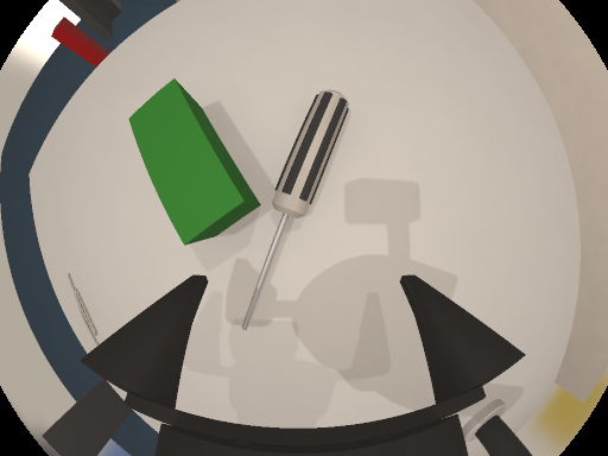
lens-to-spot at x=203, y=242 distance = 13 centimeters
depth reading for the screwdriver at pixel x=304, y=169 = 11 centimeters
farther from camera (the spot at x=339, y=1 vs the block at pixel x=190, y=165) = the spot at x=339, y=1
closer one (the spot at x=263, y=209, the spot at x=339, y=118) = the spot at x=339, y=118
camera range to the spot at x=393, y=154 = 13 centimeters
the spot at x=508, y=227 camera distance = 13 centimeters
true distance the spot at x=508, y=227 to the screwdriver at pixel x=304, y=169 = 20 centimeters
